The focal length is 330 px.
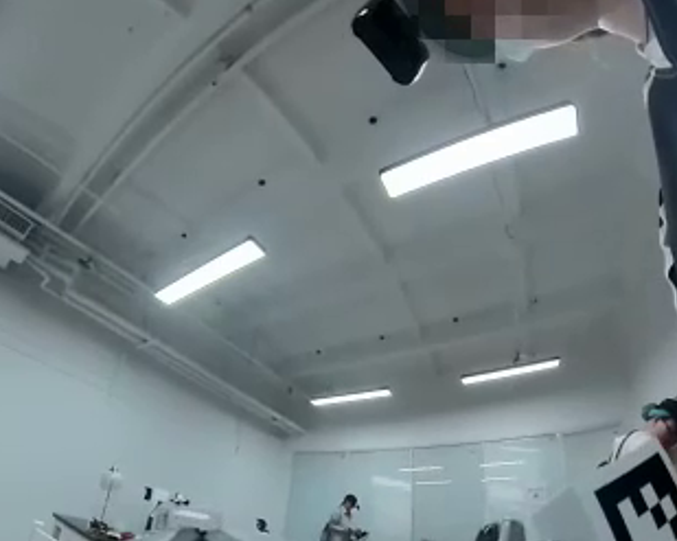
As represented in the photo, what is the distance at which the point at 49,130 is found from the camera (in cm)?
210.3

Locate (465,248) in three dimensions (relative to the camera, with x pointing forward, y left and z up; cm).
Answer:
(393.2, -139.0, 26.8)

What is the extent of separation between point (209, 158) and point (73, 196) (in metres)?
1.30

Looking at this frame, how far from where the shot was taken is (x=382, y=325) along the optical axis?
5026 mm

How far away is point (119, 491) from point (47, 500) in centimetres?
90.4

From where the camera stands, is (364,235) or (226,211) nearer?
(226,211)

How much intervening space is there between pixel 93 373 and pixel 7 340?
1080 mm

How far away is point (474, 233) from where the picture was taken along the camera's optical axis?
3762 millimetres

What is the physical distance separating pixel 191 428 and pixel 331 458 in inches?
105.98

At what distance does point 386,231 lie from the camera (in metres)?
3.70

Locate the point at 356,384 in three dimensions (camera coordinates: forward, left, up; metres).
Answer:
(6.066, -0.400, -2.042)

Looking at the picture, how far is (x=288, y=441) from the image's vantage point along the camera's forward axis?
5962mm

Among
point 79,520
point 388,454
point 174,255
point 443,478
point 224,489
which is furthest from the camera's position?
point 388,454

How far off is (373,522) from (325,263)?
4.00 metres

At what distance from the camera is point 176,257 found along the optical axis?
3645 millimetres

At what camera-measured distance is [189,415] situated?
403.1 cm

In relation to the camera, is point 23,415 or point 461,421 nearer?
point 23,415

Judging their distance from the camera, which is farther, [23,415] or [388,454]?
[388,454]

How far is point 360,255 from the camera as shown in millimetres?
3933

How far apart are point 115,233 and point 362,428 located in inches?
197.77

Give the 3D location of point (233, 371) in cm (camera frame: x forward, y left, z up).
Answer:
(501.2, 163.8, -160.1)

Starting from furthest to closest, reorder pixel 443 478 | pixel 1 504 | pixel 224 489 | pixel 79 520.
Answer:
pixel 443 478 > pixel 224 489 > pixel 1 504 > pixel 79 520

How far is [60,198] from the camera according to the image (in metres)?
2.50
